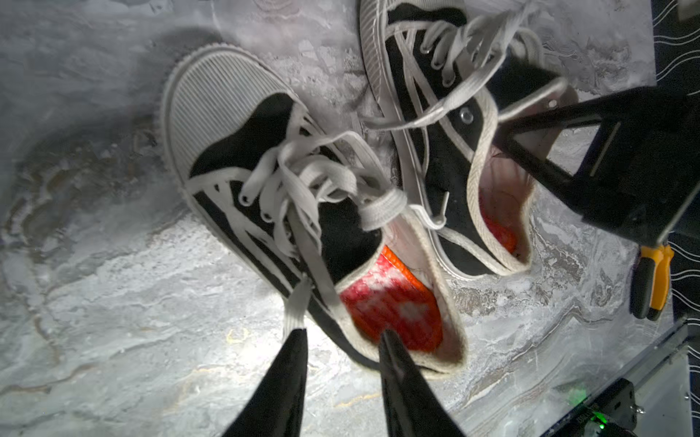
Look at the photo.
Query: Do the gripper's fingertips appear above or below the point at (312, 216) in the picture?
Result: Below.
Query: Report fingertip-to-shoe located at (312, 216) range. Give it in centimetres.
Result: 5.3cm.
